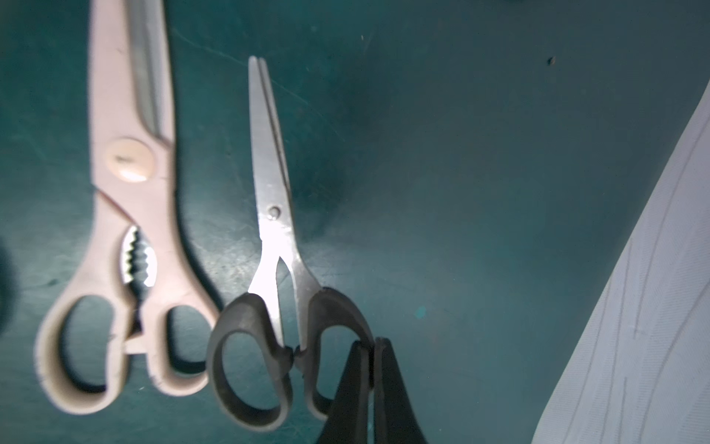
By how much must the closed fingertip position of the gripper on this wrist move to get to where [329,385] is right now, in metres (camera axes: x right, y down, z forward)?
(-0.020, 0.060, 0.083)

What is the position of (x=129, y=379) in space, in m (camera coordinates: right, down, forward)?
(-0.123, 0.081, 0.135)

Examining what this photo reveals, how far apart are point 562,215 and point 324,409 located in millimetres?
225

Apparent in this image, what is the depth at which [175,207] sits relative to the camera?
0.379 feet

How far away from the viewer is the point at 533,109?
167mm

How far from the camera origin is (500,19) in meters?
0.14

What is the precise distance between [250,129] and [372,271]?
0.10 m

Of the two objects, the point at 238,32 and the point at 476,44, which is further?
the point at 476,44

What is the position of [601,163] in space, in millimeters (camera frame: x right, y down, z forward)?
(201, -43, 203)

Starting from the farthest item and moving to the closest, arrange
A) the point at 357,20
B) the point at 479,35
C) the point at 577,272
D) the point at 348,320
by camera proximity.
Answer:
the point at 577,272, the point at 479,35, the point at 357,20, the point at 348,320

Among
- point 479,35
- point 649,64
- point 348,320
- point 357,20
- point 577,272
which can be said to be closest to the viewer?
point 348,320

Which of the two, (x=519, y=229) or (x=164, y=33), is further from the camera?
(x=519, y=229)

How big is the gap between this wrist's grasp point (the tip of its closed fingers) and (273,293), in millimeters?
43

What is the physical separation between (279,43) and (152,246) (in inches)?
4.12

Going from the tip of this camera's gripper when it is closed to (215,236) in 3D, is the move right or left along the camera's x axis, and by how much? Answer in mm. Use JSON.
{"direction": "left", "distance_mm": 73}

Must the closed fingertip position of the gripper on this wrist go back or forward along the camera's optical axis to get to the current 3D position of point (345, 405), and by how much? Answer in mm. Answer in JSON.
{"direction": "back", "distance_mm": 32}

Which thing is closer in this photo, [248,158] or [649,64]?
[248,158]

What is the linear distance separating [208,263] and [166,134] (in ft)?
0.20

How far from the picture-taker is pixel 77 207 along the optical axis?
10.8 centimetres

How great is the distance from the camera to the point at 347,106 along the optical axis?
13.1 cm

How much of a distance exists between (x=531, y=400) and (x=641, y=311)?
0.14 m

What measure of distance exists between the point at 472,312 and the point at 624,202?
172 millimetres

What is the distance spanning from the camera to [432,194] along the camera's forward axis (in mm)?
162

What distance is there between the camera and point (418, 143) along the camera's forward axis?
5.87 inches

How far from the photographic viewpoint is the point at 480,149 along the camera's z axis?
6.45 inches

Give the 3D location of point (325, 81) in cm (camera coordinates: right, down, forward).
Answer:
(-1.5, -6.4, 12.4)

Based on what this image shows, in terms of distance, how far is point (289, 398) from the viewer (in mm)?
101
